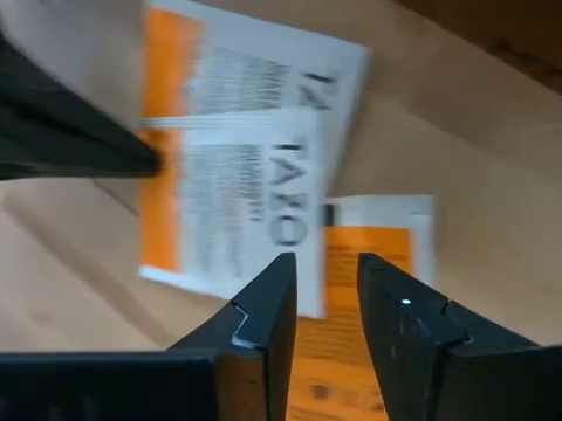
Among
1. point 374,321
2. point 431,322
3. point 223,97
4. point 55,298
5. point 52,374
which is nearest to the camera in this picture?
point 52,374

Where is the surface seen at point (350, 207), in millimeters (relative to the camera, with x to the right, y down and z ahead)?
(23, -1, 127)

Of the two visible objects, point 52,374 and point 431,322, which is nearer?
point 52,374

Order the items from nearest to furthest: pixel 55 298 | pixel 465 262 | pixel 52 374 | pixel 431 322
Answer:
pixel 52 374
pixel 431 322
pixel 465 262
pixel 55 298

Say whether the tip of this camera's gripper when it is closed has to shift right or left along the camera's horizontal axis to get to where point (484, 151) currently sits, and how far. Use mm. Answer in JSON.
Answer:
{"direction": "right", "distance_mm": 45}

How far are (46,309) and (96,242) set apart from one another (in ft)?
0.164

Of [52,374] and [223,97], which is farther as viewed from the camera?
[223,97]

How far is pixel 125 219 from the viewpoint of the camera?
0.165m

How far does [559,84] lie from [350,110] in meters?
0.059

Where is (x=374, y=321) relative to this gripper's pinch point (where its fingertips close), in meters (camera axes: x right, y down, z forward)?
(0.007, 0.008, -0.019)

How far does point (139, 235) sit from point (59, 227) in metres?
0.048

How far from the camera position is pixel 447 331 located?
0.063 metres

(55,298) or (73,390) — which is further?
(55,298)

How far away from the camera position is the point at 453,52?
111mm

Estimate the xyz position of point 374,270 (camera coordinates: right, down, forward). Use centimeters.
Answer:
(2.3, 1.5, 9.2)

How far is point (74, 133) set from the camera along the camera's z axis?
0.130 meters

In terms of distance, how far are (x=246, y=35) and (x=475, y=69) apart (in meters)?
0.078

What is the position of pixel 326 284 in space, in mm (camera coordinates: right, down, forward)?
(16, 26, 132)

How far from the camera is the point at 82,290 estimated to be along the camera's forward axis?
0.179m

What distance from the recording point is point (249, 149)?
0.139m

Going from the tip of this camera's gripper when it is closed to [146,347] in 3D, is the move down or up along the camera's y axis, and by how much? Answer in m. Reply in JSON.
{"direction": "down", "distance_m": 0.042}

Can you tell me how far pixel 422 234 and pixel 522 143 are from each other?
3.9cm

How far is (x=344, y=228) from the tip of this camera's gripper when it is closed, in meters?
0.024

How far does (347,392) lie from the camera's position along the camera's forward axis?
0.132 meters

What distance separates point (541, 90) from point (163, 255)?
143 millimetres

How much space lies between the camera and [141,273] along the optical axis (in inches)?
6.48

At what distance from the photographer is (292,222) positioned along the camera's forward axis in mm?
135
